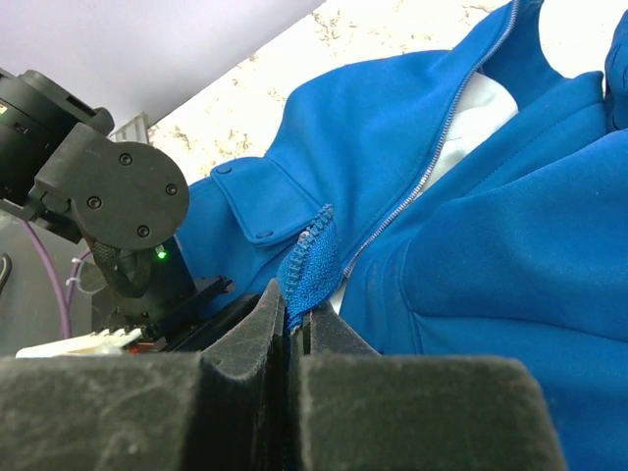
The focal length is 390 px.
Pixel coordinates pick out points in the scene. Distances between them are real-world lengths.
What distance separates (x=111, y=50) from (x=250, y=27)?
0.230 m

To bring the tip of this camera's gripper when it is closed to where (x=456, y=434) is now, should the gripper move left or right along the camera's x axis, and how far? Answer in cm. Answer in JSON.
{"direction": "right", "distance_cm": 1.7}

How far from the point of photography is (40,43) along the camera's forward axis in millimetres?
574

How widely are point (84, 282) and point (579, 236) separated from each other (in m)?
0.581

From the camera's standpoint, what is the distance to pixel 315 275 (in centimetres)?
10.9

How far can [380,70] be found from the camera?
14.46 inches

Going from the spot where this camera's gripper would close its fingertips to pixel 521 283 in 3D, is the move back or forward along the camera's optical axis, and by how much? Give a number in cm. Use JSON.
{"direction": "forward", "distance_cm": 4.5}

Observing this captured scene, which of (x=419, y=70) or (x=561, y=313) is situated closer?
(x=561, y=313)

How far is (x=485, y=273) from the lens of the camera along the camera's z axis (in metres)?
0.204

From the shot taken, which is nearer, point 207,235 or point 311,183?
point 311,183

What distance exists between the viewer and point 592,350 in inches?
7.24

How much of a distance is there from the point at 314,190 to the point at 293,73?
0.297 metres

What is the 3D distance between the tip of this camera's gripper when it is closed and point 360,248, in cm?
18.3

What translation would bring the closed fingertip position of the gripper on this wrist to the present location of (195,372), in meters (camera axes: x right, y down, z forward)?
(-0.006, -0.007, -0.112)

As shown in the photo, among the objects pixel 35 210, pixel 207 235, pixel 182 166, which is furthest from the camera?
pixel 182 166

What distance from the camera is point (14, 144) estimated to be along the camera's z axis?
0.222 m

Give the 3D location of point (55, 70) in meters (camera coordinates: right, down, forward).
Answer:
(-0.419, -0.269, 0.608)

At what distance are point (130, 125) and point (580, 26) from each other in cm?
69.4

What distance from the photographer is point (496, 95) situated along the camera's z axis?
0.320 metres

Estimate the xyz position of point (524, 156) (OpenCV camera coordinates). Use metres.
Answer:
(0.152, -0.060, 0.280)

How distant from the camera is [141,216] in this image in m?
0.204

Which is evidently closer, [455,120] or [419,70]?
[455,120]

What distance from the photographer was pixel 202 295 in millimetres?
285

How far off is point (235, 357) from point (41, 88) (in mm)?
246

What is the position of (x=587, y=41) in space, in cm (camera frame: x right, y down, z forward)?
(27.4, -20.0, 38.6)

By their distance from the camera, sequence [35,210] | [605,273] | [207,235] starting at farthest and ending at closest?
1. [207,235]
2. [35,210]
3. [605,273]

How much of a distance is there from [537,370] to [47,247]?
0.699 m
